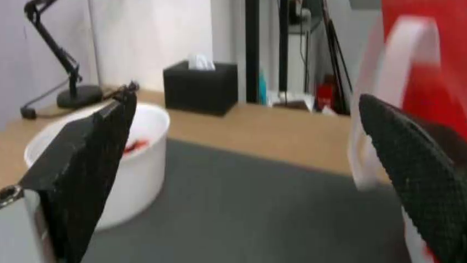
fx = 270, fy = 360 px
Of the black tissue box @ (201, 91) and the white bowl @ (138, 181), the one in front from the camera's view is the white bowl.
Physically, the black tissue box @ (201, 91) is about 22.7 cm in length.
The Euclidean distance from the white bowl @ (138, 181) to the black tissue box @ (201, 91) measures 38.6 cm.
